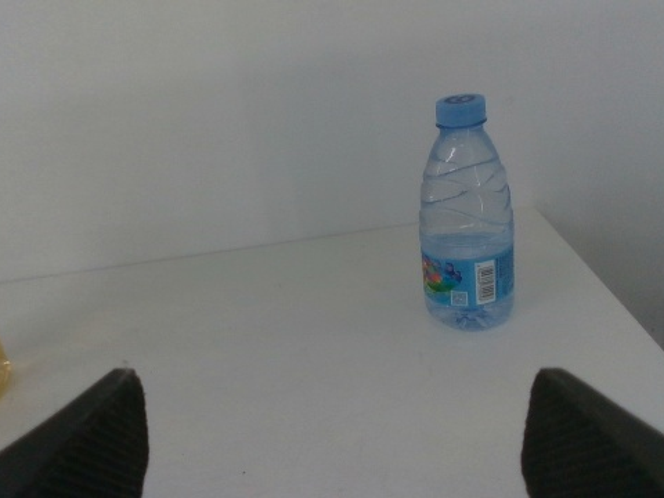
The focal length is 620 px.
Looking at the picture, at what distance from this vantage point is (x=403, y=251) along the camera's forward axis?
1.949 feet

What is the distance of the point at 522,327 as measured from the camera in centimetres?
45.9

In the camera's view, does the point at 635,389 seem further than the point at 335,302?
No

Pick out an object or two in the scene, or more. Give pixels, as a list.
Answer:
- water bottle (465, 223)

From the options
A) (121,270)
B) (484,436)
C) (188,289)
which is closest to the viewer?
(484,436)

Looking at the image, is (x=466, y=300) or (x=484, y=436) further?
(x=466, y=300)

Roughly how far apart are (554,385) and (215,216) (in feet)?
1.811

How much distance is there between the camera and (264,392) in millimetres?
425

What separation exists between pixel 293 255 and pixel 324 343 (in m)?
0.160

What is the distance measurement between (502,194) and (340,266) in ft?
0.648

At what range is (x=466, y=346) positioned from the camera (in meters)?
0.447

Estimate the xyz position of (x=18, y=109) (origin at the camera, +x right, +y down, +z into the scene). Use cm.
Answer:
(-29.4, -13.1, 57.8)

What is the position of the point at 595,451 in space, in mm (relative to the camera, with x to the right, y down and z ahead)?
(39, 30, 96)

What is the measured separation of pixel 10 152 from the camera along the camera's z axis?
23.49 inches

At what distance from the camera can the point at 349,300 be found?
523 millimetres

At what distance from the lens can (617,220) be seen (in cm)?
65.1

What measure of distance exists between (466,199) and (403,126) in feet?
0.678

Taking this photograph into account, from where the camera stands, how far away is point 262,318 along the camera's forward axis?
51.0cm
